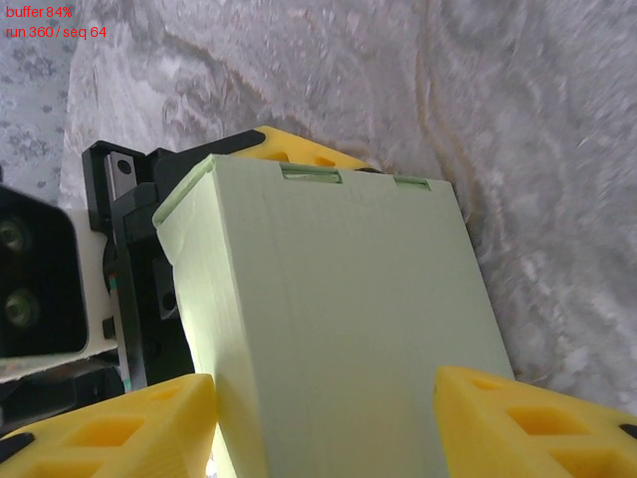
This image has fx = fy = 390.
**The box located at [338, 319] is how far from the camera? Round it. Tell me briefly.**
About 9 cm.

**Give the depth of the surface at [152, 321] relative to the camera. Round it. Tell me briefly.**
12 cm.

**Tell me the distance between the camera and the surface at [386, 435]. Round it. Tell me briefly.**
Approximately 9 cm.

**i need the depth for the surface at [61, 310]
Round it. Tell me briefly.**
Approximately 11 cm.

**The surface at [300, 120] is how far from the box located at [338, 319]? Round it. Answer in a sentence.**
My estimate is 14 cm.

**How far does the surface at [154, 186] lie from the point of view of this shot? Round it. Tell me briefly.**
13 cm or so.

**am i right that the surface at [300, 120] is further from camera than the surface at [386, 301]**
yes

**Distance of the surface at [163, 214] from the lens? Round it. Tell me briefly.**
Maybe 11 cm.

